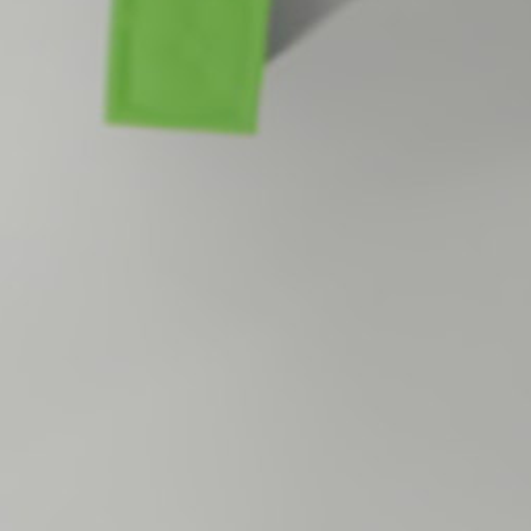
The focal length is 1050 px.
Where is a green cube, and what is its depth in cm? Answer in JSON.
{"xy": [188, 15], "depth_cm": 35.7}
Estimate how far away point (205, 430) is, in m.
0.517
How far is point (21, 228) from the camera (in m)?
0.486
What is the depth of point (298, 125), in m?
0.472
